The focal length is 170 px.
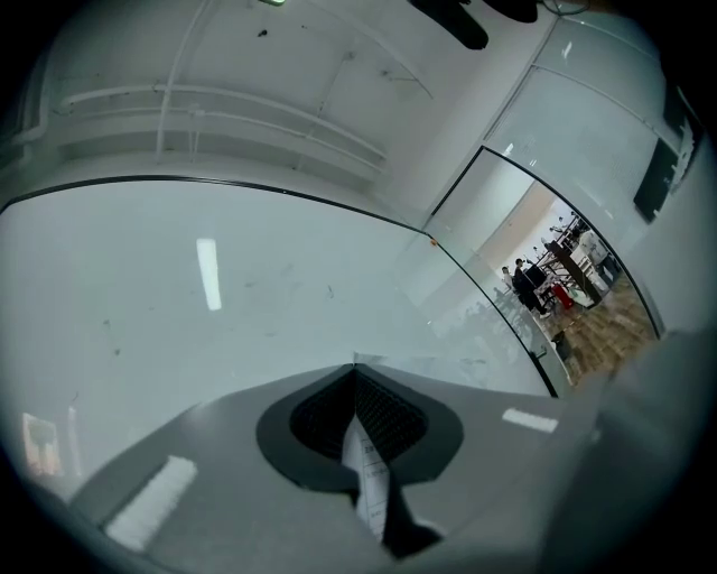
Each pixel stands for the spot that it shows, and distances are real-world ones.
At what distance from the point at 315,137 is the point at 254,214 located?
211.1 centimetres

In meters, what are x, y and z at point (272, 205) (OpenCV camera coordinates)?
(-0.124, -0.117, 0.224)

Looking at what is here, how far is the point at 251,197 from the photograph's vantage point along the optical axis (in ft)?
0.692

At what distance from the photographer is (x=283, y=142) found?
127.6cm

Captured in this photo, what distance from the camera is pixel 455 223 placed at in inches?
96.80

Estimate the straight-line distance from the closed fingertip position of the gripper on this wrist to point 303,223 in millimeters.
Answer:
192

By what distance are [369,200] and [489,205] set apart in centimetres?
190.5

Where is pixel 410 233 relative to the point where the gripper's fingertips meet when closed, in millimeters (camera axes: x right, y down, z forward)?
(158, -207, 377)

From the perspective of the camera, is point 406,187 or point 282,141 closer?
point 282,141

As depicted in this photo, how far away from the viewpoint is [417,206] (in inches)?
71.18

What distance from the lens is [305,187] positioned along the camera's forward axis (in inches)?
53.51

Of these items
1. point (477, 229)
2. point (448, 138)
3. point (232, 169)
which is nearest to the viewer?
point (232, 169)

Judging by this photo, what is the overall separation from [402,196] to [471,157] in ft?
2.928

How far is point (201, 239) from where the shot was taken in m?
0.130

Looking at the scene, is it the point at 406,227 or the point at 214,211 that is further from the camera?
the point at 406,227

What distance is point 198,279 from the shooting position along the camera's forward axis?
0.375 feet

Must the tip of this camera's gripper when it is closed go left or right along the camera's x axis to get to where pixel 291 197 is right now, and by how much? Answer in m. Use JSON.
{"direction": "left", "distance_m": 0.121}

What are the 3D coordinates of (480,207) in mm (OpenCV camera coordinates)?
(1950, -1203, 2171)

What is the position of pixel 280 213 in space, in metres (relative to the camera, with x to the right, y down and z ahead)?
(-0.102, -0.096, 0.208)

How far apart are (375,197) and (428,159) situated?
2.814 feet

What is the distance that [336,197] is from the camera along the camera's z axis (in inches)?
61.73

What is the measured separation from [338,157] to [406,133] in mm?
970

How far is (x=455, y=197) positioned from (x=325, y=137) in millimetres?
1985

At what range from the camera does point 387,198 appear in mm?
2084

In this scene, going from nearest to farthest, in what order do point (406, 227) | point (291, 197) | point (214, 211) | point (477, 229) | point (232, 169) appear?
1. point (214, 211)
2. point (291, 197)
3. point (406, 227)
4. point (232, 169)
5. point (477, 229)

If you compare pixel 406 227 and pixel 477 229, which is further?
pixel 477 229
